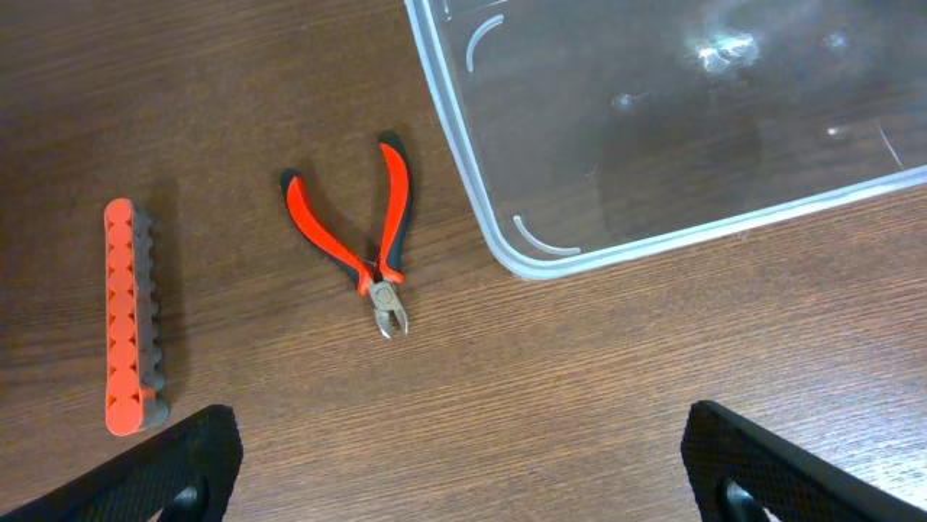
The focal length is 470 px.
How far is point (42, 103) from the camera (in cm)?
29.0
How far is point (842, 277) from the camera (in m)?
0.23
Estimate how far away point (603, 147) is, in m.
0.26
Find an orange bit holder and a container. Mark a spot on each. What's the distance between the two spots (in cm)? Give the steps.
Orange bit holder: at (136, 408), depth ≈ 22.6 cm
Container: at (664, 123), depth ≈ 25.5 cm
Gap across the image ≈ 30.6 cm
Depth gap = 25.5 - 22.6 = 2.9 cm
Total distance = √(gap across the image² + depth gap²) = √(30.6² + 2.9²) = 30.7 cm
